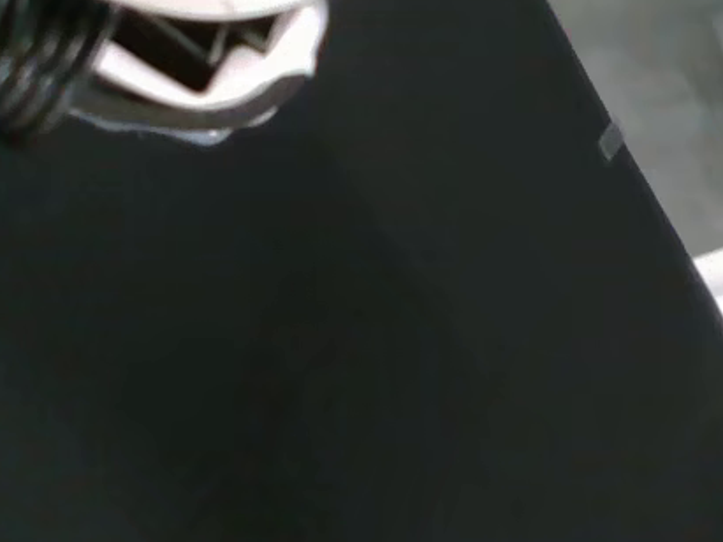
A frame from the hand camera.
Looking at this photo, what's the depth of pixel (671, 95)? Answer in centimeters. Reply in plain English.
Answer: Its depth is about 114.2 centimetres.
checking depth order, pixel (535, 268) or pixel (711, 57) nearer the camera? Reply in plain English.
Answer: Pixel (535, 268) is in front.
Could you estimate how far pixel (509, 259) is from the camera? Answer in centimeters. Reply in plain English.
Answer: 69.3 centimetres.
